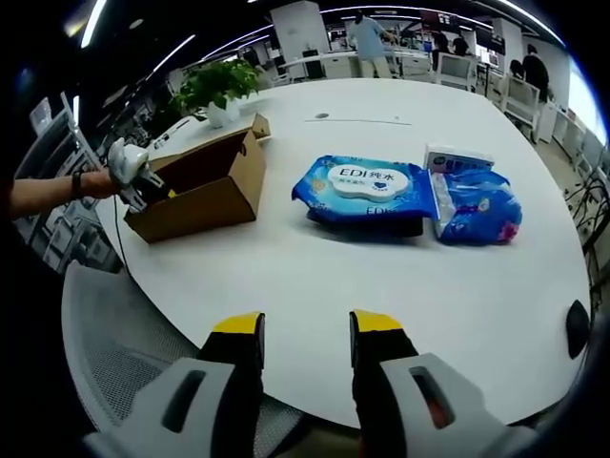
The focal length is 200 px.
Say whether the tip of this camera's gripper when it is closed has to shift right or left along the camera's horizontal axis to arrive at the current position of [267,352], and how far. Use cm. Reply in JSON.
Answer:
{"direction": "left", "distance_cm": 5.3}

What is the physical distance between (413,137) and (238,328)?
45.3 centimetres

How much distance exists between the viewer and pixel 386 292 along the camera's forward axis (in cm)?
19.5

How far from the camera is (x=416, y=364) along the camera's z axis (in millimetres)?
50

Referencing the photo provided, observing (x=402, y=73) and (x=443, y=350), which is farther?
(x=402, y=73)

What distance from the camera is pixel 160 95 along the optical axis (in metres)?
3.642

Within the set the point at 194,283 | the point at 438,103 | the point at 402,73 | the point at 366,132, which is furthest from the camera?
the point at 402,73

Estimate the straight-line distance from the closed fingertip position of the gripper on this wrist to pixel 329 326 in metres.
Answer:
0.079

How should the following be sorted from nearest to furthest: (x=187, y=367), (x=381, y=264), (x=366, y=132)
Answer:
(x=187, y=367) → (x=381, y=264) → (x=366, y=132)

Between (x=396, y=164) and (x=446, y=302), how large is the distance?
196mm

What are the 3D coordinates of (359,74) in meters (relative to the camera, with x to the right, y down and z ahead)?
(0.891, -2.491, 2.550)

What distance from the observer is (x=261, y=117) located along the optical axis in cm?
38.9

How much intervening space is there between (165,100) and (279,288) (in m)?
6.429

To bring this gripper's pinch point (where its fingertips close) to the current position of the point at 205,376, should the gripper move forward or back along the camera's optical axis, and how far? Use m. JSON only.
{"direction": "back", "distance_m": 0.079}

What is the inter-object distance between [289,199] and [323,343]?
0.722ft

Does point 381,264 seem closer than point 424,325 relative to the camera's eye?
No

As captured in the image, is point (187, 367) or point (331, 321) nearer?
point (187, 367)

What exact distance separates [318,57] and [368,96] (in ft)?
9.773

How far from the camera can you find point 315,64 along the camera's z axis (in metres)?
3.271

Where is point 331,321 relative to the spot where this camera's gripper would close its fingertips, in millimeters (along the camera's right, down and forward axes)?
(15, 44, 64)

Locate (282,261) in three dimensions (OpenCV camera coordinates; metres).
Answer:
(-0.030, 0.046, 0.252)

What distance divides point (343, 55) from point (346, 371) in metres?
3.326

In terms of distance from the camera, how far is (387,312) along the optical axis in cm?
18.2

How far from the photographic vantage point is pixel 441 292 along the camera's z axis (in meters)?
0.175

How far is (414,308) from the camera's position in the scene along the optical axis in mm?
176

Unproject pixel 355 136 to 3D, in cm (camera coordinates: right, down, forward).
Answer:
(11.0, -19.5, 40.2)

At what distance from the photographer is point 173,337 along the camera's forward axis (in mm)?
215
